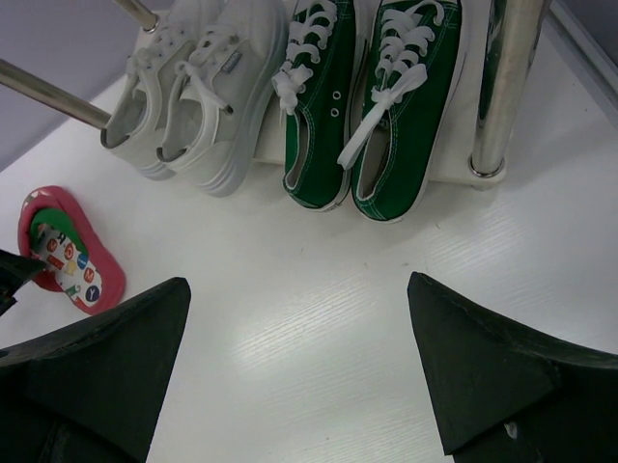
1. the spot at (280,254) vs the spot at (495,214), which is further away
a. the spot at (495,214) b. the spot at (280,254)
b
2. the spot at (79,267) vs the spot at (550,139), which is further away
a. the spot at (79,267) b. the spot at (550,139)
a
3. the spot at (325,251) vs the spot at (237,79), which is further away
a. the spot at (237,79) b. the spot at (325,251)
b
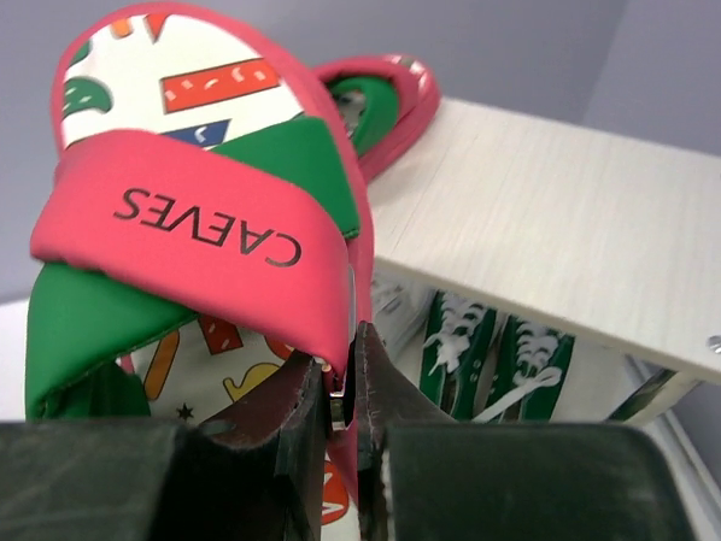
4. the spot at (705,530) vs the spot at (19,329), which is further away
a. the spot at (705,530) b. the spot at (19,329)
b
5. the spot at (619,259) vs the spot at (47,159), which is further away
a. the spot at (619,259) b. the spot at (47,159)
b
6. the spot at (626,106) vs the spot at (197,300), which is further away
a. the spot at (626,106) b. the spot at (197,300)
a
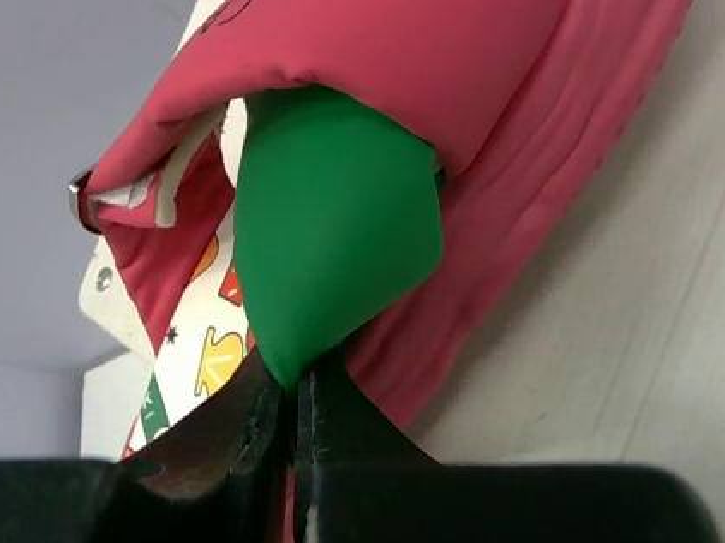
7. the spot at (271,83) vs the spot at (208,226), which is further away
a. the spot at (208,226) b. the spot at (271,83)
a
8. the spot at (43,432) vs the spot at (175,477), which is further away
a. the spot at (43,432) b. the spot at (175,477)
a
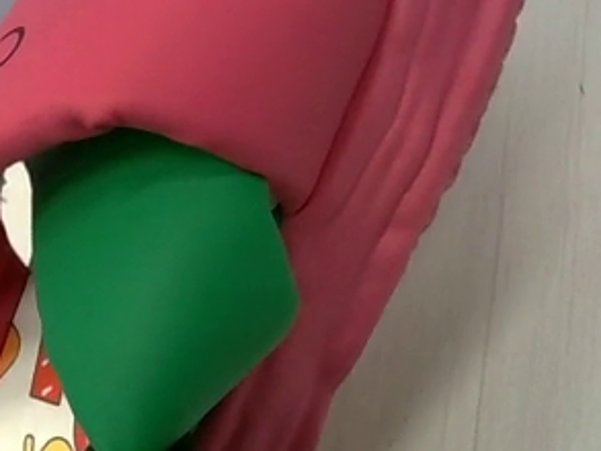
9. the spot at (199,261) vs the spot at (417,37), which is further away
a. the spot at (417,37) b. the spot at (199,261)
a
